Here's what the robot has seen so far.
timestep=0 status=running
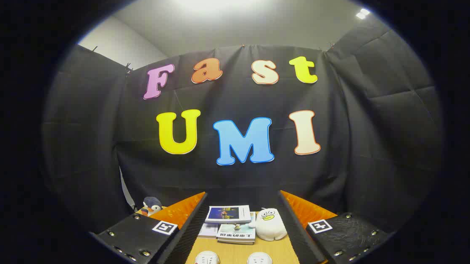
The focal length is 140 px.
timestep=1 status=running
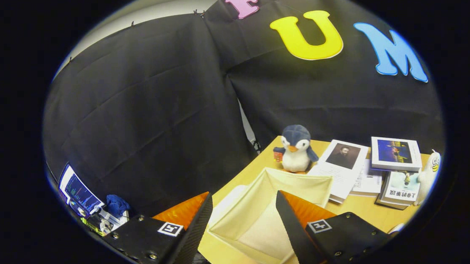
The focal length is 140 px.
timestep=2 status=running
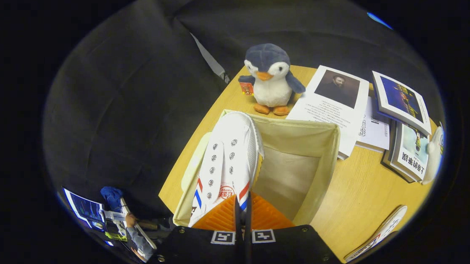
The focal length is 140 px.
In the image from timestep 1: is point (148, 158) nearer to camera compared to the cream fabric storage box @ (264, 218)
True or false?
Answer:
false
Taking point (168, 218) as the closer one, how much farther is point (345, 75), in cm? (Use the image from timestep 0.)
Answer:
57.3
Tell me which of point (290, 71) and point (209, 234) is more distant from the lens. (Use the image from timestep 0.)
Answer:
point (290, 71)
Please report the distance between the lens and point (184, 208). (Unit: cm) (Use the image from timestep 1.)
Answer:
9.8
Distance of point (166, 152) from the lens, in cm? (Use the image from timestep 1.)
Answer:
74.8
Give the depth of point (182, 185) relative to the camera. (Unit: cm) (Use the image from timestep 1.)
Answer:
82.0
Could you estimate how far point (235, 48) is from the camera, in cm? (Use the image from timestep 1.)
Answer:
77.5
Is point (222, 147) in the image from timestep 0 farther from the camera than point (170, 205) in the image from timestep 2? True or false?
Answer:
true
